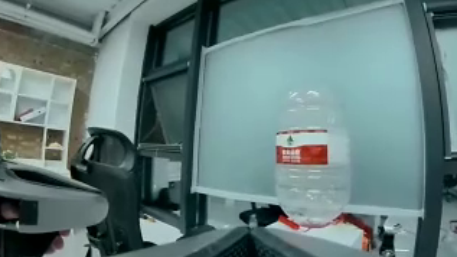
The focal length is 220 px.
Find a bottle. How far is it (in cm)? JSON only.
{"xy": [310, 142], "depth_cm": 58.4}
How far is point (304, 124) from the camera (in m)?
0.599
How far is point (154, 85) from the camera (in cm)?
215.9
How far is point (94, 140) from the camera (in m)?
0.718
